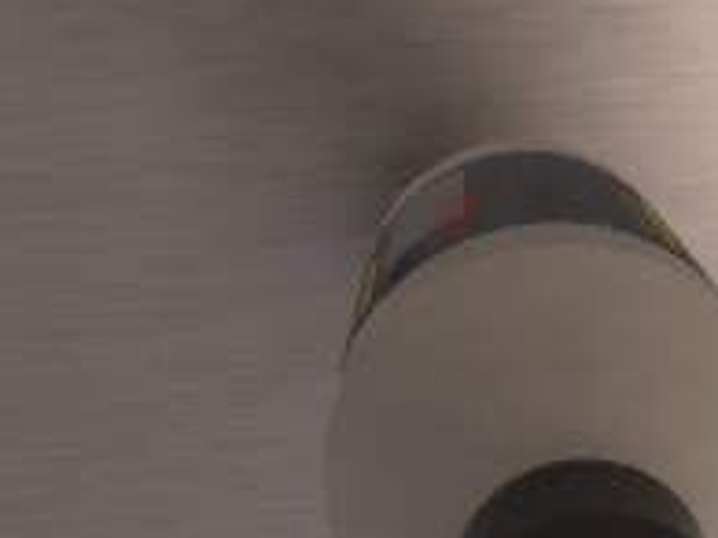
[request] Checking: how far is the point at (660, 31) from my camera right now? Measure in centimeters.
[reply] 23.4 centimeters
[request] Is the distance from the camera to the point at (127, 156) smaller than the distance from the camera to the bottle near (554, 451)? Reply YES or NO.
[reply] NO
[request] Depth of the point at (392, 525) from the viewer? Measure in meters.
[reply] 0.149 meters
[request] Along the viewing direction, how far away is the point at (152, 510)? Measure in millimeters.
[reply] 270 millimeters
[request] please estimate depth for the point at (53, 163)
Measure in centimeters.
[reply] 25.1 centimeters
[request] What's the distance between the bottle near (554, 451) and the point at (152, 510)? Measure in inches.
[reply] 6.1 inches
